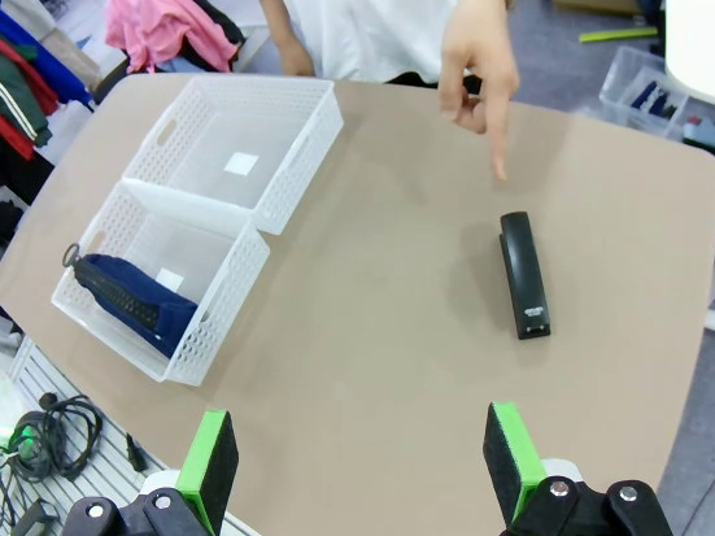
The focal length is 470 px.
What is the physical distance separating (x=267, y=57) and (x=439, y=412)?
2446 mm

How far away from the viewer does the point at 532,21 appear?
1911 millimetres

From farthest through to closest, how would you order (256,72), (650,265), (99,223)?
(256,72) → (99,223) → (650,265)

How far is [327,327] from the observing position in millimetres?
514

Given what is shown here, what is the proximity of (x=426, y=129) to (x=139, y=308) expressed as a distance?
1.380 feet

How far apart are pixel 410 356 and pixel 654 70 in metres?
1.749

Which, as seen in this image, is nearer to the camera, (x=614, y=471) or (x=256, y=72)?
(x=614, y=471)

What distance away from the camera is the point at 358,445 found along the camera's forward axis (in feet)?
1.460

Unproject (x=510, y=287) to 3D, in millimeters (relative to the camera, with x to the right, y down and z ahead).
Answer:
(149, 18, 442)

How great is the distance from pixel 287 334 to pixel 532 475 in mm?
449

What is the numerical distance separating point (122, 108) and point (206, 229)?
0.510m

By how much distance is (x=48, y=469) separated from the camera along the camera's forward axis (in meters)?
0.698

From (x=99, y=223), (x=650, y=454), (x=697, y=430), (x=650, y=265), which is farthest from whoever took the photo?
(x=697, y=430)

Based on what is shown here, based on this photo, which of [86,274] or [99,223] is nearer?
[86,274]

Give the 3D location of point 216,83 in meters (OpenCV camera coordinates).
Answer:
(-0.227, -0.298, 0.697)

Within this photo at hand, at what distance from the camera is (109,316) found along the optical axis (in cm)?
63.3

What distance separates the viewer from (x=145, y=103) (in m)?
0.879

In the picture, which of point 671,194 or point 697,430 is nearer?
point 671,194

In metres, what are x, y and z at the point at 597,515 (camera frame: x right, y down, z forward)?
(0.053, 0.054, 0.084)

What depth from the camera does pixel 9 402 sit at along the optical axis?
2.578ft

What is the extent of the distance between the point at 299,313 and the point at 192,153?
372 mm

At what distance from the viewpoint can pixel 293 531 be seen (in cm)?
42.2

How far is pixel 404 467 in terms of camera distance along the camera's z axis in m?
0.421
